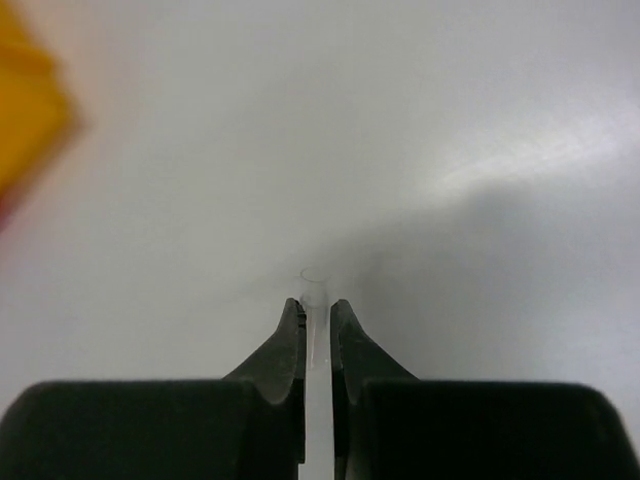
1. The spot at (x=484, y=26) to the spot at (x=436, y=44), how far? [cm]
2.1cm.
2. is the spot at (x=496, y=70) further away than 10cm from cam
Yes.
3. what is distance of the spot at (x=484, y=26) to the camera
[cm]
18.2cm.
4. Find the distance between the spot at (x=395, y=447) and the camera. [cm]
3.2cm.
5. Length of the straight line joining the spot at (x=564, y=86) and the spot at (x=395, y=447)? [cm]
19.2cm.
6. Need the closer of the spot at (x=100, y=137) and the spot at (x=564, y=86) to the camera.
The spot at (x=564, y=86).
